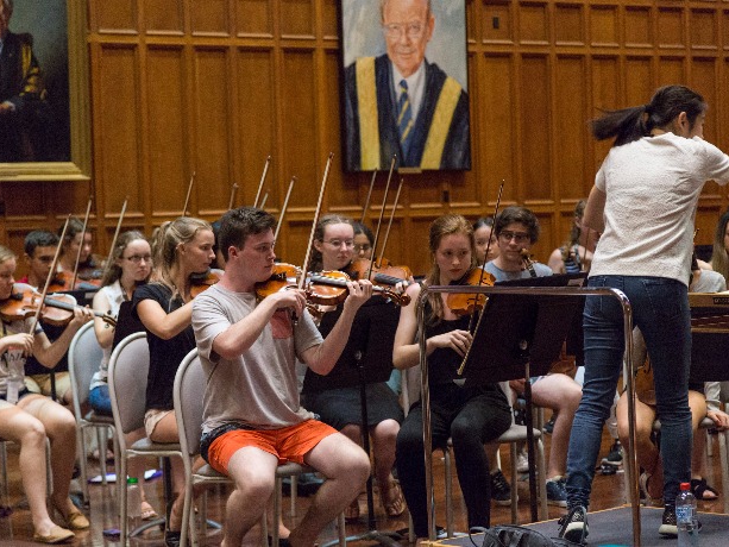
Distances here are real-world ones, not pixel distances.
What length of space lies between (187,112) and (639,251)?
10.9 meters

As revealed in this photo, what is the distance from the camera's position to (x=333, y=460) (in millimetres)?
7659

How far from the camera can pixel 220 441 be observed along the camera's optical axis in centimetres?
767

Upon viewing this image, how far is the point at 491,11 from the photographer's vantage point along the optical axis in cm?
1968

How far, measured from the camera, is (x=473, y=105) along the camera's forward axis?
64.4 ft

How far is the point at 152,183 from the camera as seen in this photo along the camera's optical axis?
17448 mm

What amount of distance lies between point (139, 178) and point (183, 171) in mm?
442

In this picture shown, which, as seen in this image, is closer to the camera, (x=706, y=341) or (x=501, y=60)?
(x=706, y=341)

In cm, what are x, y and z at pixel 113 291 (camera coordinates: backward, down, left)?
(-1163, 9, 124)

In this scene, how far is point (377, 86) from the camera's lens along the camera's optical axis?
18.7 m

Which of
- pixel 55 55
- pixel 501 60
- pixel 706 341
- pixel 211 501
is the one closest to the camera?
pixel 706 341

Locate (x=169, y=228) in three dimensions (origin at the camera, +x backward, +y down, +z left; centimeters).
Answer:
(-945, -18, 78)

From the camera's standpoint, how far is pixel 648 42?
21091mm

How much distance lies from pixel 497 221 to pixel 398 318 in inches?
67.9

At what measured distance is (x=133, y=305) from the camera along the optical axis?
31.0 ft

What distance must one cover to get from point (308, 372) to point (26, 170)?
7819 millimetres

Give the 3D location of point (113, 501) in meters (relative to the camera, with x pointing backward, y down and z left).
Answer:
(-11.18, 1.08, 1.19)

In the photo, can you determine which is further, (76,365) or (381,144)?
(381,144)

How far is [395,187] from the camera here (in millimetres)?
19217

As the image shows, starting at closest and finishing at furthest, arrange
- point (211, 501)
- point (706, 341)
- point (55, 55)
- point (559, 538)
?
1. point (559, 538)
2. point (706, 341)
3. point (211, 501)
4. point (55, 55)

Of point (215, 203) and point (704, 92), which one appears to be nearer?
point (215, 203)

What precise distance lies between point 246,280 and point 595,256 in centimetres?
132

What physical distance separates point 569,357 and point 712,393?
63 centimetres
